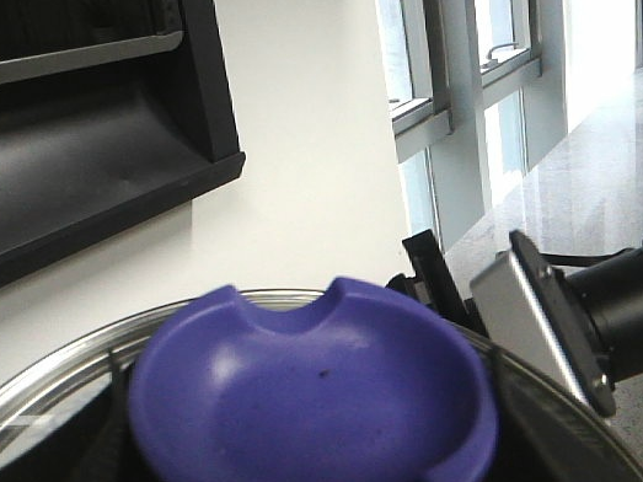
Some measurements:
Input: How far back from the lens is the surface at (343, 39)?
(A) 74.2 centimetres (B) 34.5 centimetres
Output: A
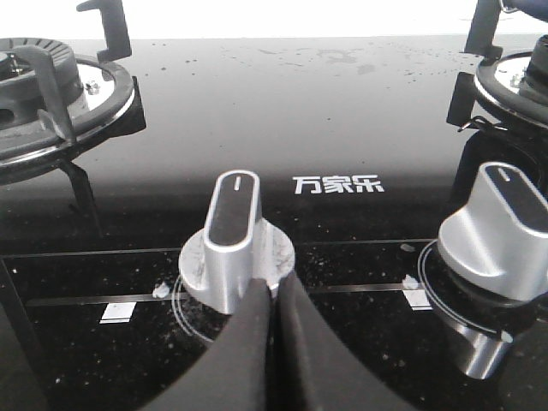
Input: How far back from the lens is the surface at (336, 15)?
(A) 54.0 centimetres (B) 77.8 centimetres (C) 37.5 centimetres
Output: A
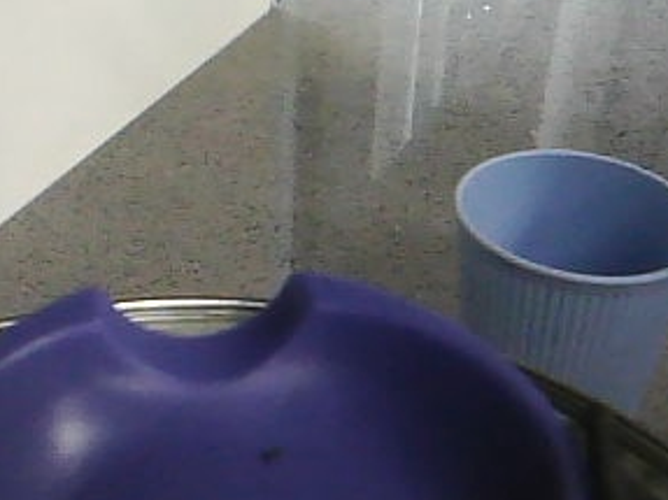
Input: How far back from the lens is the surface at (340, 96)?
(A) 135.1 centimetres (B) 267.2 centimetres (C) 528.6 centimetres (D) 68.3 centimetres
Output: D
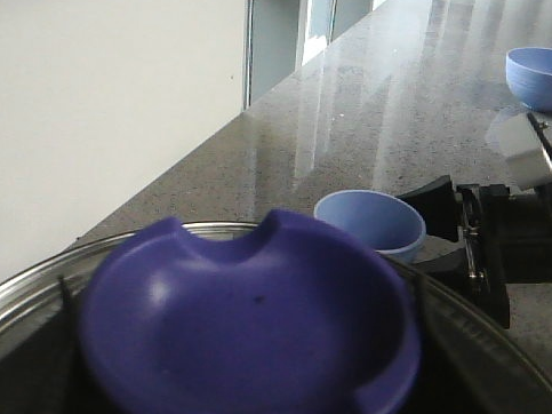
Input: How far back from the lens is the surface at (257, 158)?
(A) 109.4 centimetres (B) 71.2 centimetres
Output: B
